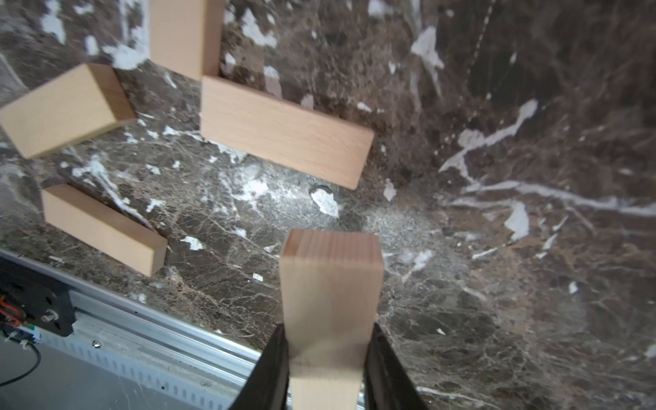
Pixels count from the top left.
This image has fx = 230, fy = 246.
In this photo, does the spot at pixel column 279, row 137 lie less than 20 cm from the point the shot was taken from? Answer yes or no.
Yes.
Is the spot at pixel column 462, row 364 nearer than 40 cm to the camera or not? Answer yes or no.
Yes.
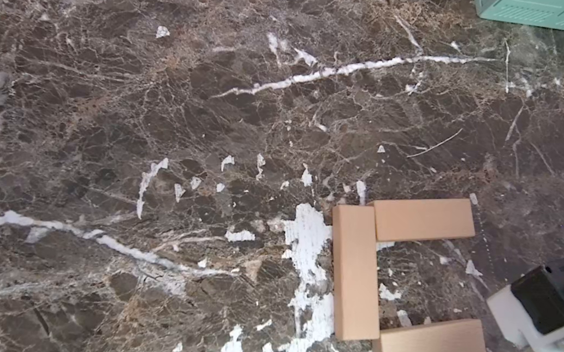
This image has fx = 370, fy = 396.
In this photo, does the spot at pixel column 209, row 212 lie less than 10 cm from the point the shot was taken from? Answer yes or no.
No.
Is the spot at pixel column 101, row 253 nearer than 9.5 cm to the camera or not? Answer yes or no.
No.
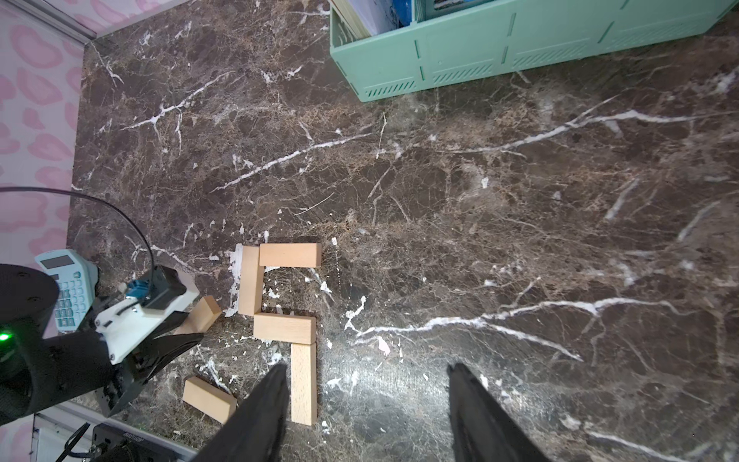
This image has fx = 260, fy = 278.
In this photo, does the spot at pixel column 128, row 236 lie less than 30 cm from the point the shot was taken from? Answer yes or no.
No.
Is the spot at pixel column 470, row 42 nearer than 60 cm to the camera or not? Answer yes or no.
Yes.
